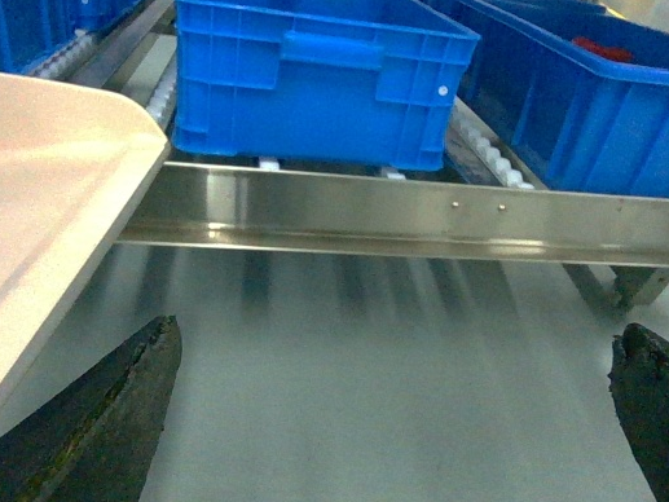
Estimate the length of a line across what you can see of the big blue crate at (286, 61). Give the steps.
Real size ~ 31.1 cm
Edges: (179, 53), (460, 75)
Size in pixels = sqrt((460 - 179)**2 + (75 - 53)**2) = 282 px
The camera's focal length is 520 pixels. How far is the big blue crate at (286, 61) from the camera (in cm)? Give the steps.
Distance from the camera = focal length * real size / size in pixels = 520 * 31.1 / 282 = 57.3 cm
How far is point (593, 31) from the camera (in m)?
1.039
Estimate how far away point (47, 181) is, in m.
0.285
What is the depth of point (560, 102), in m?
0.672
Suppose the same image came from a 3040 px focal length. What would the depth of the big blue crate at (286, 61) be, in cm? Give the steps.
Distance from the camera = focal length * real size / size in pixels = 3040 * 31.1 / 282 = 335.3 cm
